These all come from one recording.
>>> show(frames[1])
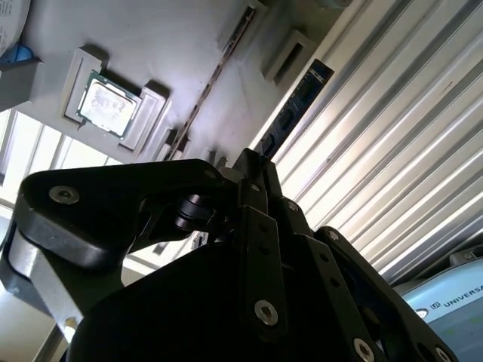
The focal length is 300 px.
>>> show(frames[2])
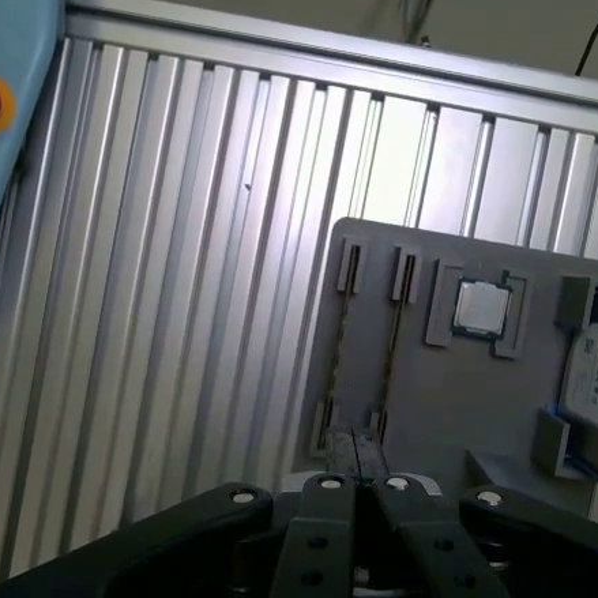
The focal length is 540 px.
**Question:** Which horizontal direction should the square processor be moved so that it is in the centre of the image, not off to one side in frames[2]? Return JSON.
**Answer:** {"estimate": "left"}

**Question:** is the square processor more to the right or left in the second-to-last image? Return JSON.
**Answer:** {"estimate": "left"}

